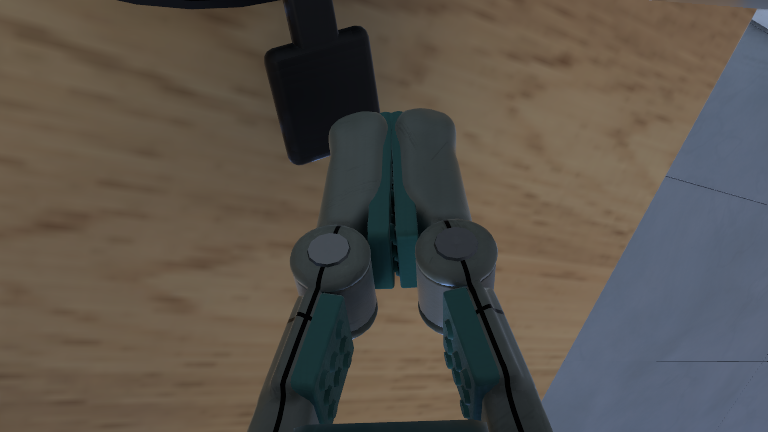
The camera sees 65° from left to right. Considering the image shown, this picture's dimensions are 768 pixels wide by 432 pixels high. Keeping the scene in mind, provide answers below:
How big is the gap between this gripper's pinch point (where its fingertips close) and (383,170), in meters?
0.011

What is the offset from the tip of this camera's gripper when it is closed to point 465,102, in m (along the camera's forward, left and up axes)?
(0.095, -0.027, 0.032)

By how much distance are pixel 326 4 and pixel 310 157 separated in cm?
3.7

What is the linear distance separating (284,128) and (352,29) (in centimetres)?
2.8

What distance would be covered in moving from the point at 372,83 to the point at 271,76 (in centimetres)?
2.5

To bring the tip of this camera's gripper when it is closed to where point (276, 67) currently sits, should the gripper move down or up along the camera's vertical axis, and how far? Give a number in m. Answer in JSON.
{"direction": "up", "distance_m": 0.025}

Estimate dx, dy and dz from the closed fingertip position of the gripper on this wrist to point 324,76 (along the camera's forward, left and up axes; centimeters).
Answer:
(2.3, 1.6, 2.4)

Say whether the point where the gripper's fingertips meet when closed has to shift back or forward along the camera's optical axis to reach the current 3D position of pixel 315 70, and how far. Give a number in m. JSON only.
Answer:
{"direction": "forward", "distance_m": 0.021}

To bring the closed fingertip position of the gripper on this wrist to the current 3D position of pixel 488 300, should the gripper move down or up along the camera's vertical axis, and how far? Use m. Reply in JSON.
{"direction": "down", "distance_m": 0.021}

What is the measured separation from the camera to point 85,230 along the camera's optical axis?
177mm

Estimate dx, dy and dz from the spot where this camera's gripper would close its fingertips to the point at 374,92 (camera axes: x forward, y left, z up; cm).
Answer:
(3.1, 0.4, 2.2)

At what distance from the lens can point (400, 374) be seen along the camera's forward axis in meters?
0.267

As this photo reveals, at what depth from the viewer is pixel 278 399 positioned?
0.082 meters

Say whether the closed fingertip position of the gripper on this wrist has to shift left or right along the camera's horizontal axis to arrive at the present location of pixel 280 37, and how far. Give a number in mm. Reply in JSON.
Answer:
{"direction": "left", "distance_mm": 32}

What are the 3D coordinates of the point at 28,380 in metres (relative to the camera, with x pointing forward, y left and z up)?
(0.191, 0.112, -0.052)

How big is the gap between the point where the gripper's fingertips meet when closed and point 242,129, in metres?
0.080

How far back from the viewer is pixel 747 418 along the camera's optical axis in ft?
8.656

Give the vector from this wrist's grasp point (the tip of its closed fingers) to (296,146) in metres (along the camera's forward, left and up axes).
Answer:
(0.028, 0.023, 0.009)

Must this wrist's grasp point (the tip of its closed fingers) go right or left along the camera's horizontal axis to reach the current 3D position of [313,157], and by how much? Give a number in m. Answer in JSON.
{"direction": "left", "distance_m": 0.020}

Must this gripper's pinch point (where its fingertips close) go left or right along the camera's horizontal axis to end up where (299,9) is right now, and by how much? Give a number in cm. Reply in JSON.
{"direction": "left", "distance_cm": 2.1}
